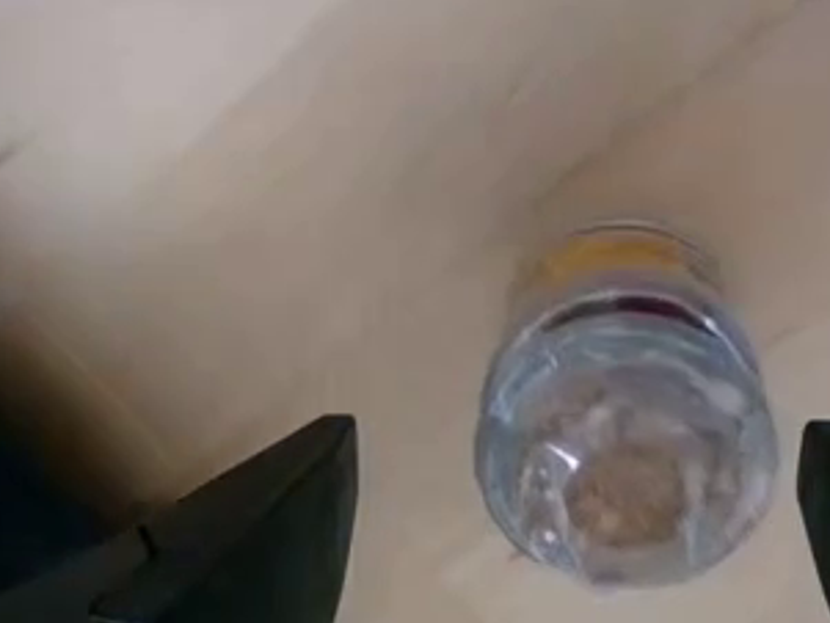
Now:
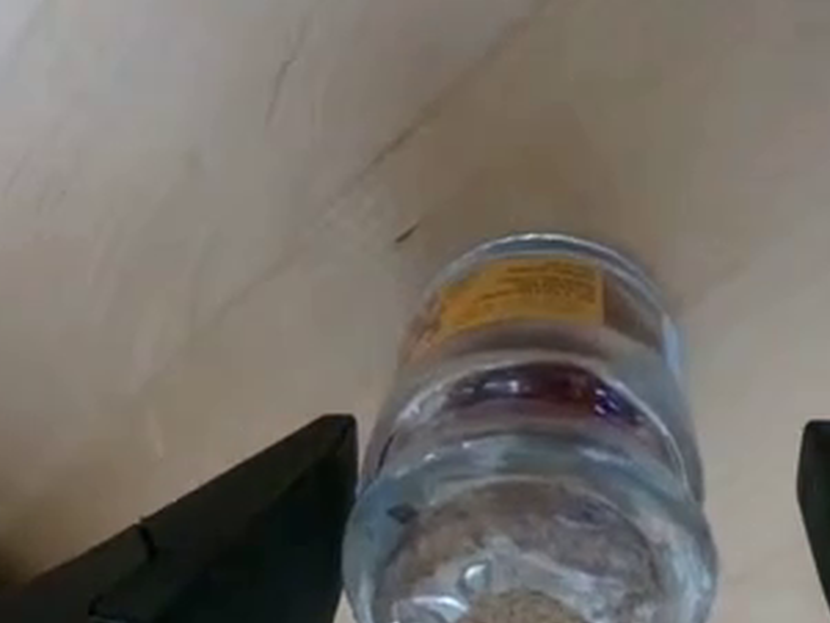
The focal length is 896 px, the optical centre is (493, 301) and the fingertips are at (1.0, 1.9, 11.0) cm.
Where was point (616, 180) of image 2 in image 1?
[747, 221]
